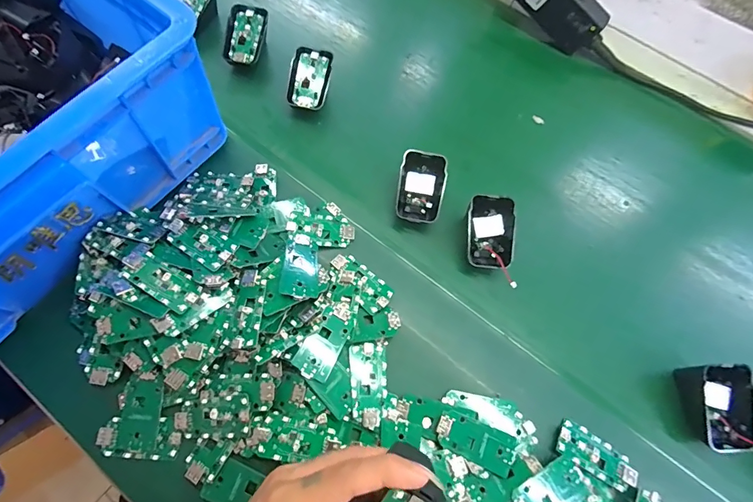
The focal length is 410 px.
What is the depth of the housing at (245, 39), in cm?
47.8
